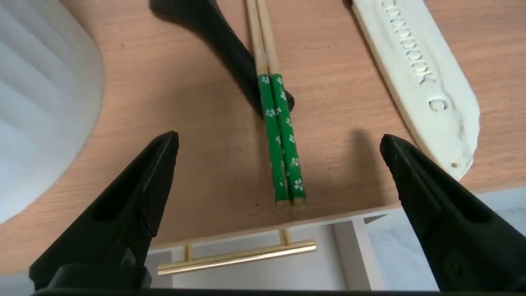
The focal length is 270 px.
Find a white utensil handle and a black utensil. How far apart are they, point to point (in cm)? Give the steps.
White utensil handle: pixel (422, 76), depth ~ 15.5 cm
Black utensil: pixel (219, 43), depth ~ 16.8 cm
Offset in the image plane ~ 12.1 cm
Depth offset = 16.8 - 15.5 = 1.3 cm
Straight-line distance = sqrt(offset in the image plane**2 + depth offset**2) = sqrt(12.1**2 + 1.3**2) = 12.2 cm
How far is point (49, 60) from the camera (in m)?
0.133
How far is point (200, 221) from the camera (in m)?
0.132
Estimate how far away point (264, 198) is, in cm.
13.7
